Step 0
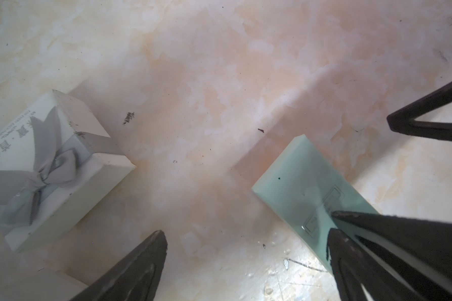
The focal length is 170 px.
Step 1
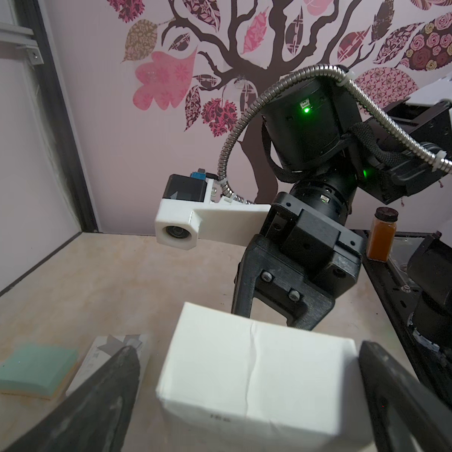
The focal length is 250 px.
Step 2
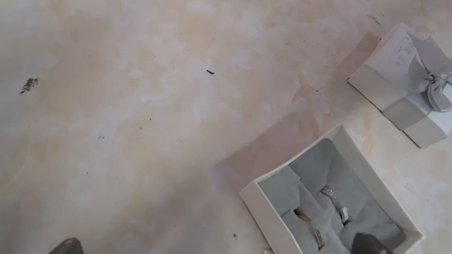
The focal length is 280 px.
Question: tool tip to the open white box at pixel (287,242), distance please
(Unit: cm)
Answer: 7.3

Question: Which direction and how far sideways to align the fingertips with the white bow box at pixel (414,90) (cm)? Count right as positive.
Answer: 15.1

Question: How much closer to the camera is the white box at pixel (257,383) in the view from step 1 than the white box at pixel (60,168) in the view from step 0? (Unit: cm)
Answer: 2.4

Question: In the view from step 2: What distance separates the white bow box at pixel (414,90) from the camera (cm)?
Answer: 21.3

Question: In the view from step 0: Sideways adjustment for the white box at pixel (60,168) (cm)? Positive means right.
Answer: -11.9

